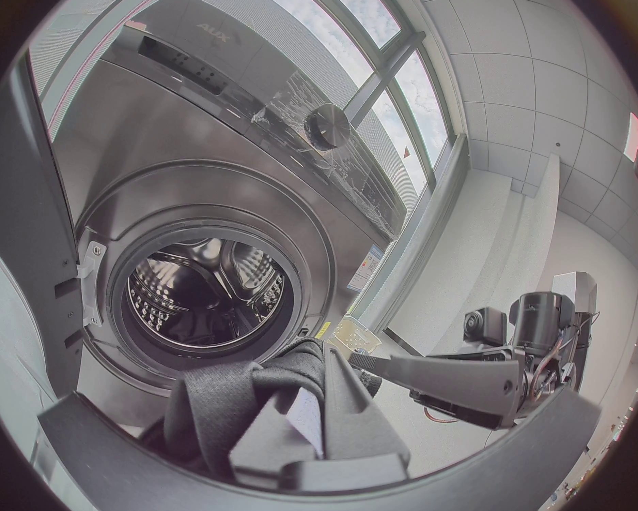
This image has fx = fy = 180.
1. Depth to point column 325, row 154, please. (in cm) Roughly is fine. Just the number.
21
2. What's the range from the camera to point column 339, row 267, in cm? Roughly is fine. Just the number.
33
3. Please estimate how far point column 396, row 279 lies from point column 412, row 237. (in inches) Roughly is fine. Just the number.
20
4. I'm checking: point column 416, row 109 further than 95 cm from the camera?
Yep.
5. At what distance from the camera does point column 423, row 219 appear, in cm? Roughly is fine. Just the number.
179
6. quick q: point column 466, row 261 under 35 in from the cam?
Nope.
